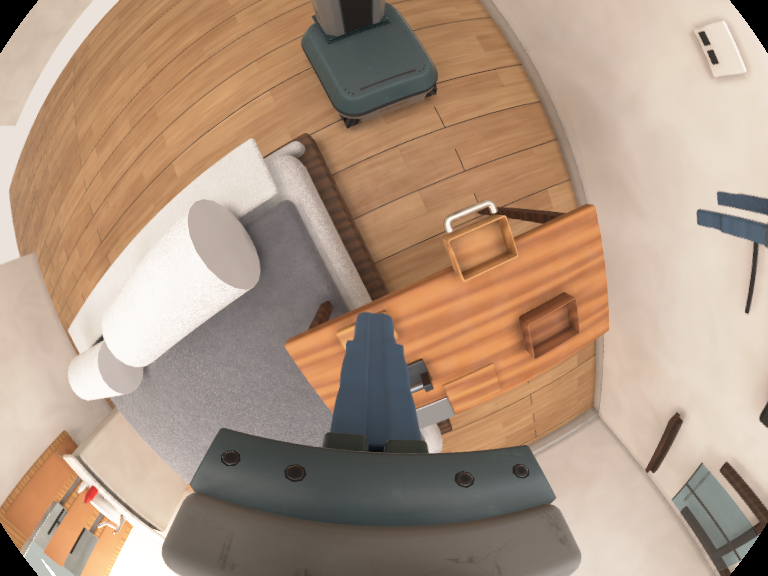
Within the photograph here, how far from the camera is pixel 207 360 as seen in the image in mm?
948

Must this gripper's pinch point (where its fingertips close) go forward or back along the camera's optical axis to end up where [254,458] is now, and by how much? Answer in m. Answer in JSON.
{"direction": "back", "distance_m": 0.120}

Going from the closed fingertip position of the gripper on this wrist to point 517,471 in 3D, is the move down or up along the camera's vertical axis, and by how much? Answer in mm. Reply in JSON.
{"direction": "down", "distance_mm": 21}

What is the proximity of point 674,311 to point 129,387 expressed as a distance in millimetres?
2577

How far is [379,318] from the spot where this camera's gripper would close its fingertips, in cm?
1.2

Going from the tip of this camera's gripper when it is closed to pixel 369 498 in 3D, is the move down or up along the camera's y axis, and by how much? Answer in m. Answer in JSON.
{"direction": "down", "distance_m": 0.019}

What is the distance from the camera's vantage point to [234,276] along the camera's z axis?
2.085 feet

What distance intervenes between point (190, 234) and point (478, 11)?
1.806 m

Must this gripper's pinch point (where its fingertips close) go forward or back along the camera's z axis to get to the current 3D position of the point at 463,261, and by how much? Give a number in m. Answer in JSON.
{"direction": "forward", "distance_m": 0.381}

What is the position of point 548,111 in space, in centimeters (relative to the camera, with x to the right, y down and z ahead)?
(90.6, -97.3, 107.7)

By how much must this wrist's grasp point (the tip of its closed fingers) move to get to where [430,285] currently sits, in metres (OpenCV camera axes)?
(0.104, -0.028, 0.397)

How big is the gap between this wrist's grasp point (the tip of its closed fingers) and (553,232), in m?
0.564

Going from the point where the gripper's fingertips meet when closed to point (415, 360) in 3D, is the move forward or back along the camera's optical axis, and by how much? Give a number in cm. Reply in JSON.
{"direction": "forward", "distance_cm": 45.2}

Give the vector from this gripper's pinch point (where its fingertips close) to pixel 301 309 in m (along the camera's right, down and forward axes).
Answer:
(-0.274, 0.050, 0.724)

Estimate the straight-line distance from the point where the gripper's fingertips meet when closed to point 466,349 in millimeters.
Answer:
508

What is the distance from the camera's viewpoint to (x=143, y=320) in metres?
0.574

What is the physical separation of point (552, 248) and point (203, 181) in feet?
3.461

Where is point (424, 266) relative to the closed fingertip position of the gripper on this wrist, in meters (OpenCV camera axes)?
(0.210, -0.131, 1.187)

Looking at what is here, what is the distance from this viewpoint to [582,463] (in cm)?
143.9

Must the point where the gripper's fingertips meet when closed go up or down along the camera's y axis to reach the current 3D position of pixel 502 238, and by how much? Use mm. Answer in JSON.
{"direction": "up", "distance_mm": 128}
